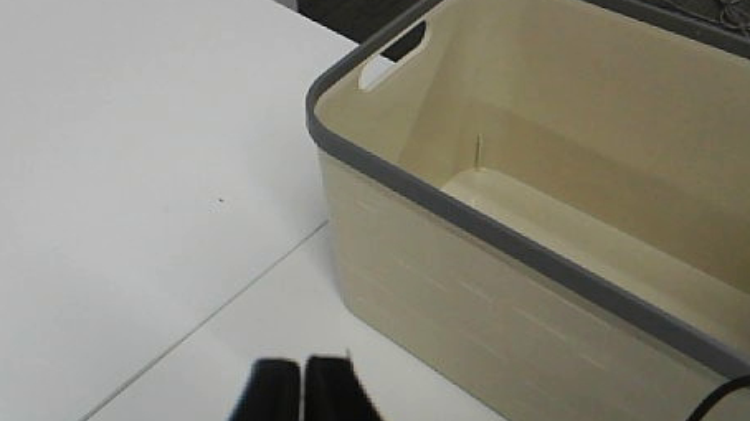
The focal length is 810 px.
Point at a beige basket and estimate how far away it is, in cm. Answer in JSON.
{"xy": [483, 289], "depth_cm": 50.6}
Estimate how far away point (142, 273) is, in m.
0.730
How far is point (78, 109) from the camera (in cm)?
89.8
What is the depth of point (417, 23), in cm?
60.7
